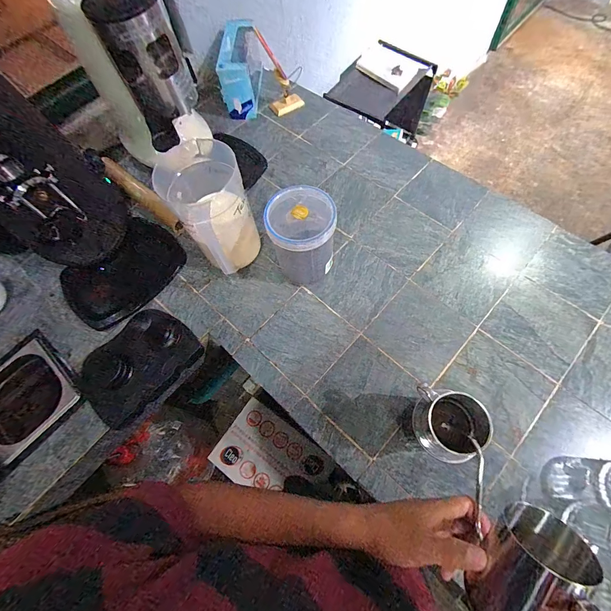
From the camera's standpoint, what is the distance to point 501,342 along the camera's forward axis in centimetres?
57.4

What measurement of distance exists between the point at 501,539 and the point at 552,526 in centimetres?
4.4

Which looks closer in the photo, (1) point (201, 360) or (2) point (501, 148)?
(1) point (201, 360)

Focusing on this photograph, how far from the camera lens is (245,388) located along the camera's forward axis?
1.495m

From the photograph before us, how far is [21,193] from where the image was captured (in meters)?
0.548

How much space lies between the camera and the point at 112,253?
731mm

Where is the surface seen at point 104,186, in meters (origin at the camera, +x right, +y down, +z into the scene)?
(-0.455, -0.268, 0.731)

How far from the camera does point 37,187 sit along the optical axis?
569 mm

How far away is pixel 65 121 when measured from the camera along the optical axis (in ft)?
2.526

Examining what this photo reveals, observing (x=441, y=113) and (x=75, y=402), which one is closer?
(x=75, y=402)

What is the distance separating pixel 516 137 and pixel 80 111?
2549 millimetres

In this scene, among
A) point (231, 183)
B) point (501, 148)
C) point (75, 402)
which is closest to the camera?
point (231, 183)

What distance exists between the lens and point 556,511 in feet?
1.516

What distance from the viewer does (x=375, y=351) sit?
0.582m

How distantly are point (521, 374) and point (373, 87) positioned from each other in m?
1.262

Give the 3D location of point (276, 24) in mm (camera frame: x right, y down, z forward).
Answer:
(-92, -879, 1011)

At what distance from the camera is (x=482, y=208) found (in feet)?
2.298

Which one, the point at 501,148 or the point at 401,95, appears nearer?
the point at 401,95

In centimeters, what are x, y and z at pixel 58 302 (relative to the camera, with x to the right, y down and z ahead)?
(-52.0, -0.5, 67.9)

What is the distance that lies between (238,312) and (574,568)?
0.549 meters

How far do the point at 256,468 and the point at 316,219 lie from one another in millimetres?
960

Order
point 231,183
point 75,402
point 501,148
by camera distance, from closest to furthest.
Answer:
point 231,183 < point 75,402 < point 501,148

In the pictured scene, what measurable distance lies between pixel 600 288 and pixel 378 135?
0.584 m
